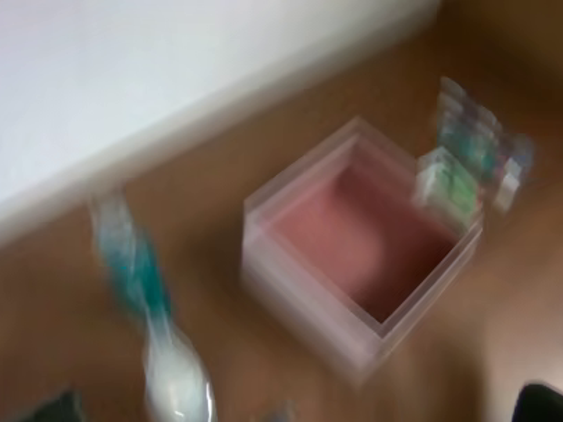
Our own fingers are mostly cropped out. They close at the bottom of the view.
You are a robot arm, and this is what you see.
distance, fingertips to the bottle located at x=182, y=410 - 28 cm
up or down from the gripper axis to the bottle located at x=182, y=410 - down
